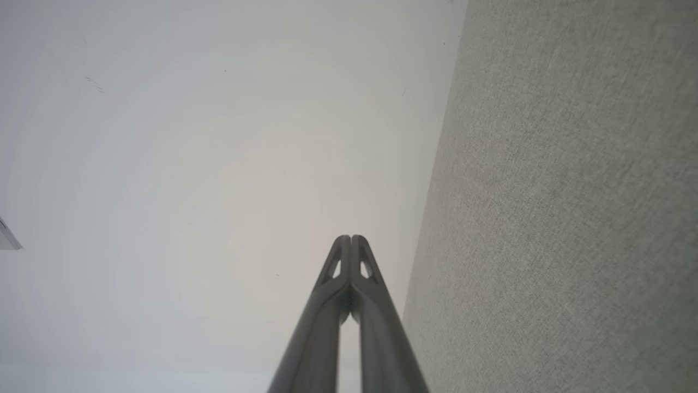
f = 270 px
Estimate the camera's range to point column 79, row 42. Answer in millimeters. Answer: about 417 mm
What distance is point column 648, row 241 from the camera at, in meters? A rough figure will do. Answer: about 0.10 m
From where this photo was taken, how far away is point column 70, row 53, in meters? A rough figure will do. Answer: about 0.42 m
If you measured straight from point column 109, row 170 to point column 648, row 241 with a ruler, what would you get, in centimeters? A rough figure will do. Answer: about 73 cm
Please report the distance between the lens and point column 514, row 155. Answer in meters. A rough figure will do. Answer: about 0.19 m
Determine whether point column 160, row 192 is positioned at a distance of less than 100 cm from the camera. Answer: yes
